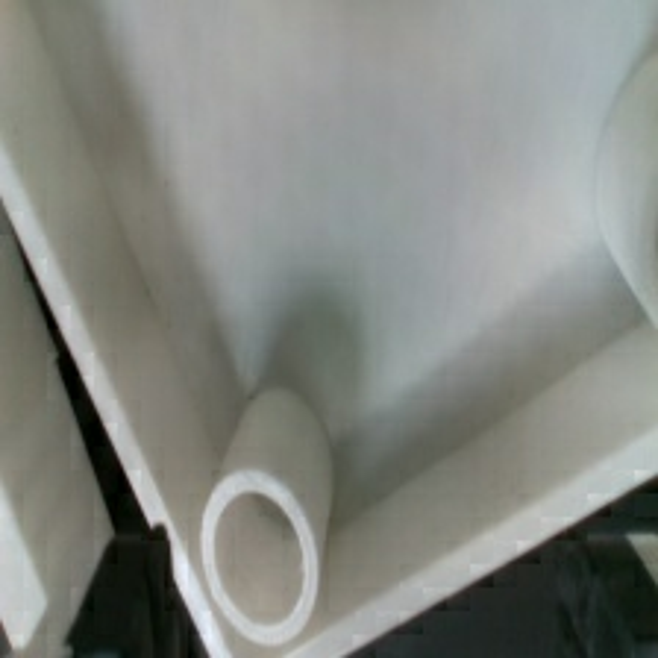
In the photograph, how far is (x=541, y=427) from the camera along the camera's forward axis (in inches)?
4.86

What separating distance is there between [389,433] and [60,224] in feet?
0.32

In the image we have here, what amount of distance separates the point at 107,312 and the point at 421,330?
0.285 feet

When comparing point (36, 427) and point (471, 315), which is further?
point (36, 427)

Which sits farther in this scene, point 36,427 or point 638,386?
point 36,427

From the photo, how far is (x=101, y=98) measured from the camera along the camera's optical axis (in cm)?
13.1

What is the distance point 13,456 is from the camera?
142 mm

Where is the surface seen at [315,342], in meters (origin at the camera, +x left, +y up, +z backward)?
(0.005, -0.003, -0.138)

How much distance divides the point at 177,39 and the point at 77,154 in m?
0.04

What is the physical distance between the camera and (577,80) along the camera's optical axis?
111 millimetres

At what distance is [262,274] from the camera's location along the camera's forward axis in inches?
5.35

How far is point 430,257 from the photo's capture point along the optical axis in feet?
0.41

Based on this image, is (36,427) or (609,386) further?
(36,427)

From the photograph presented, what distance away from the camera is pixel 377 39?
116 mm

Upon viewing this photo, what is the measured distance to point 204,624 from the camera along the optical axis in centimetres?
13.4

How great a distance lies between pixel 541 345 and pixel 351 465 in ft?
0.19

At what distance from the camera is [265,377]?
5.66 inches

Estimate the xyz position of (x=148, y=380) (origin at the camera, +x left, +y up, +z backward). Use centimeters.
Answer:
(5.3, -0.9, -13.4)

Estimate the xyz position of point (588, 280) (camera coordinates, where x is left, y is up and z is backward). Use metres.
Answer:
(-0.066, 0.006, -0.121)

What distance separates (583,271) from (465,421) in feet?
0.13
